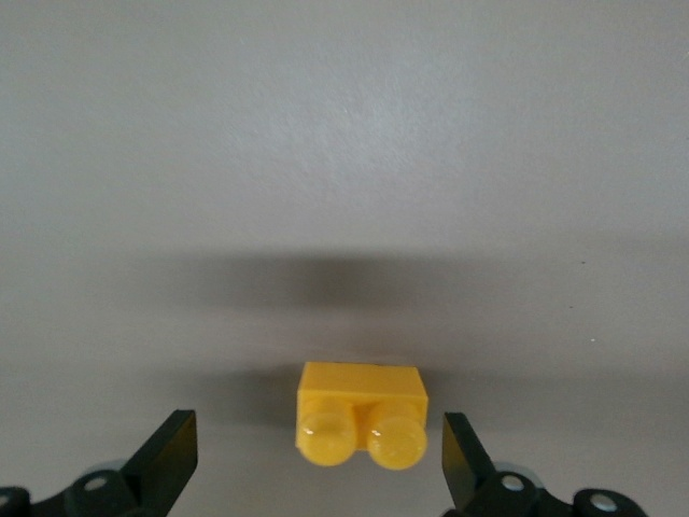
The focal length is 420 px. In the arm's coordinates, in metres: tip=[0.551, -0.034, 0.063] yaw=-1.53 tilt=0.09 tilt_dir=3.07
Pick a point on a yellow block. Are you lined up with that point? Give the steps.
Yellow block: at (361, 415)
Spot straight below the gripper: (330, 350)
Error right in the picture ≈ 0.016 m
Error up in the picture ≈ -0.020 m
Picture right, in the arm's axes = (cos(yaw), sin(yaw)) = (cos(-1.53), sin(-1.53)) = (0.041, -0.999)
Picture up, in the arm's axes = (-sin(yaw), cos(yaw)) = (0.999, 0.041)
Move = error right × picture right + error up × picture up = 0.016 × (0.041, -0.999) + (-0.020) × (0.999, 0.041) = (-0.019, -0.017) m
Target = tip + move = (0.551, -0.034) + (-0.019, -0.017) = (0.532, -0.051) m
Distance to move = √((-0.019)² + (-0.017)²) = 0.025 m
Lined up (within 0.02 m)? 0.025 ≥ 0.02, so no
